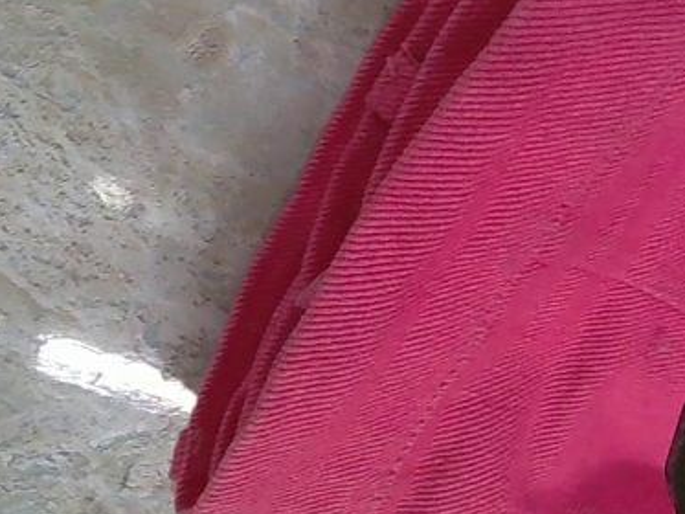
- Euclidean the spot at pixel column 507, row 213–the glossy marbled table at column 6, row 118 (millimetres): 90
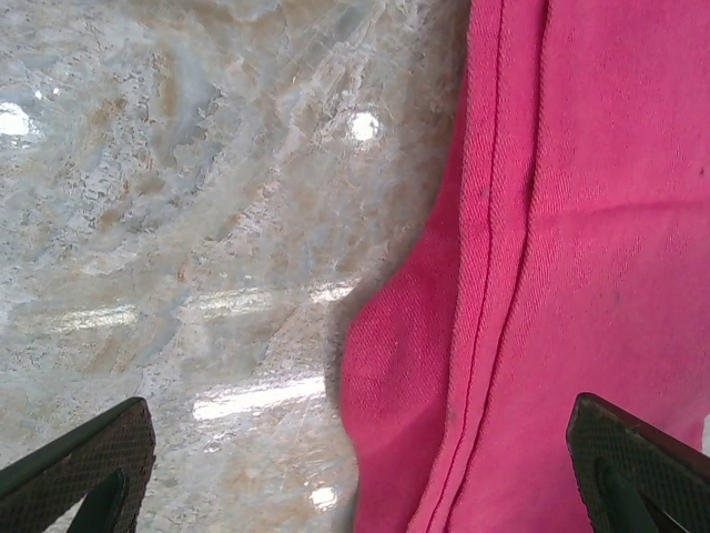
- Euclidean the spot at pixel column 256, row 481–the pants at column 576, row 221 (millimetres): 173
